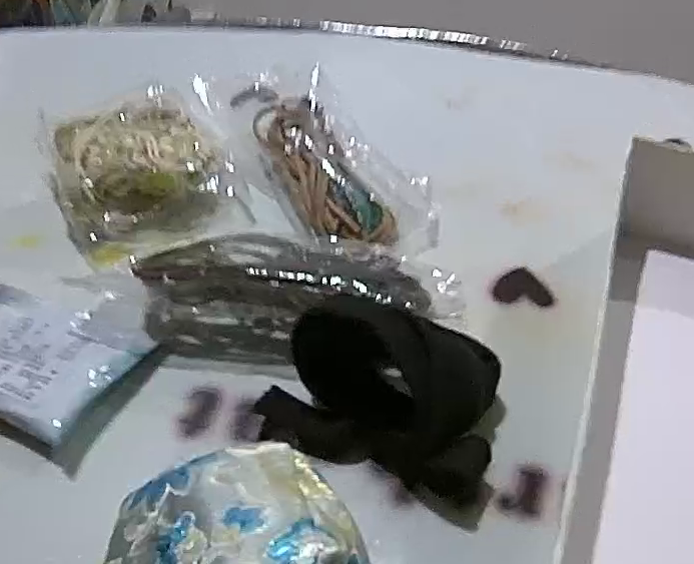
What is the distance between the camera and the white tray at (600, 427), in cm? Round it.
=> 26 centimeters
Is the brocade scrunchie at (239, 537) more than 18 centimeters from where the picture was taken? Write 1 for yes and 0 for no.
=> 0
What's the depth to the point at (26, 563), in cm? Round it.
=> 22 centimeters
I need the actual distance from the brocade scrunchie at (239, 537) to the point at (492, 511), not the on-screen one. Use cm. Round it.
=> 13 centimeters
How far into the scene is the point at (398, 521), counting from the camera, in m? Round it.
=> 0.24 meters
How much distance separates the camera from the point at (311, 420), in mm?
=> 263 millimeters
